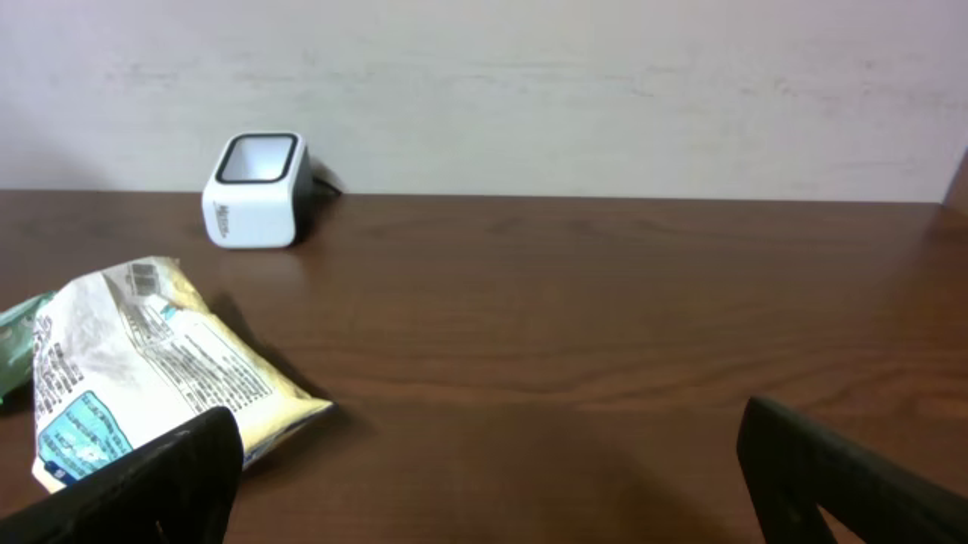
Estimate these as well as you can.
fingertip-to-white barcode scanner at [257, 195] distance	0.441m
